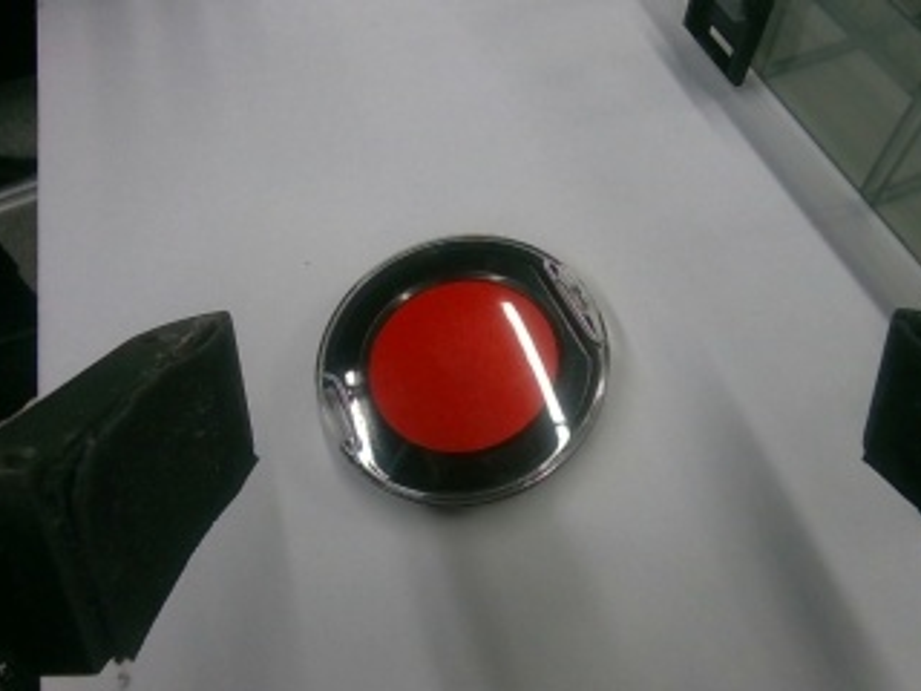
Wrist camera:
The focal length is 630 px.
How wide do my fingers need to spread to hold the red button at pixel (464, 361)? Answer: 40 mm.
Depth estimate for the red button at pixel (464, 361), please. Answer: 134 mm.
